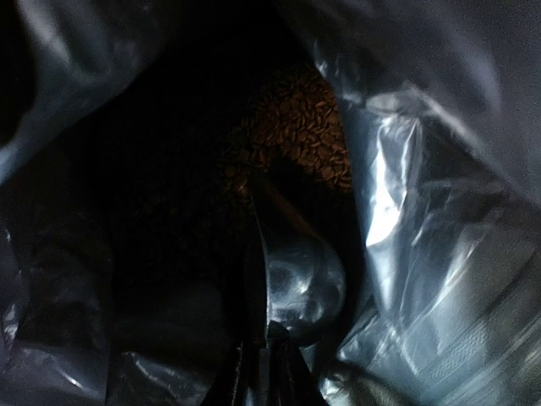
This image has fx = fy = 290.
[request] What depth does the camera see the spot at pixel column 262, row 364 at, in centimeters? A rough figure will do. Answer in a sentence.
[reply] The camera sees the spot at pixel column 262, row 364 at a depth of 7 cm.
[request] Tell me the distance from the viewpoint to the spot at pixel column 285, row 374. I need it in centimeters. A rough figure will do. Answer in a sentence.
[reply] The camera depth at the spot at pixel column 285, row 374 is 7 cm.
